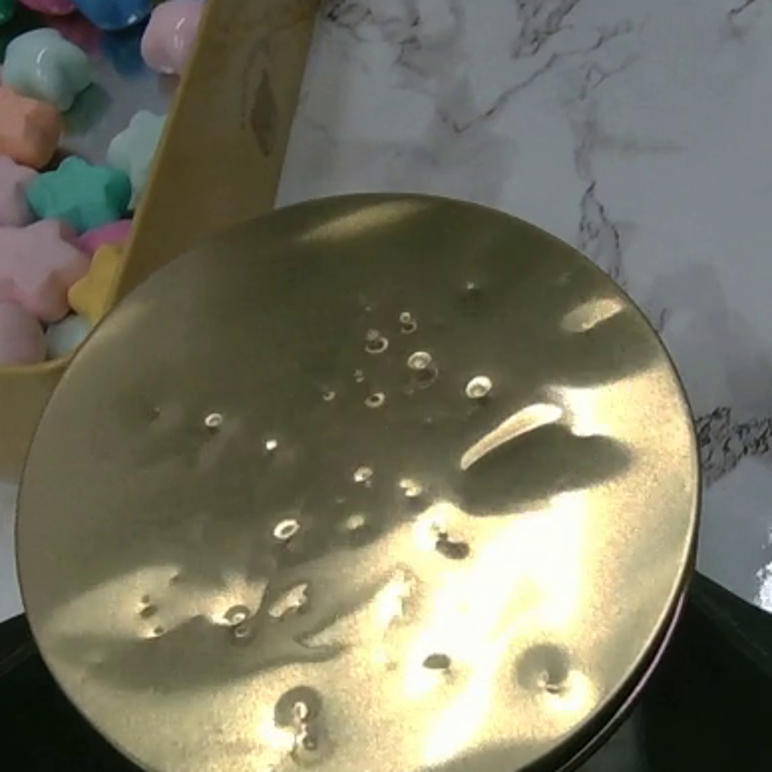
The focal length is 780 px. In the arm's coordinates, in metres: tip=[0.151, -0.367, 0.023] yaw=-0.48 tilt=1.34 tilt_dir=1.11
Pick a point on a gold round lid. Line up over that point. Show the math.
Gold round lid: at (363, 484)
Spot straight below the gripper: (407, 563)
Gap right in the picture ≈ 0.004 m
Gap up in the picture ≈ -0.012 m, ignoring height (the point only appears above the landing spot because of the viewpoint)
Picture right, in the arm's axes = (cos(yaw), sin(yaw)) = (cos(-0.48), sin(-0.48)) = (0.887, -0.462)
Picture up, in the arm's axes = (-sin(yaw), cos(yaw)) = (0.462, 0.887)
Move = gap right × picture right + gap up × picture up = 0.004 × (0.887, -0.462) + (-0.012) × (0.462, 0.887) = (-0.002, -0.012) m
New position = tip + move = (0.151, -0.367) + (-0.002, -0.012) = (0.149, -0.379) m
Distance to move = √((-0.002)² + (-0.012)²) = 0.012 m
Lined up before moving (within 0.02 m)? 0.012 < 0.02, so yes
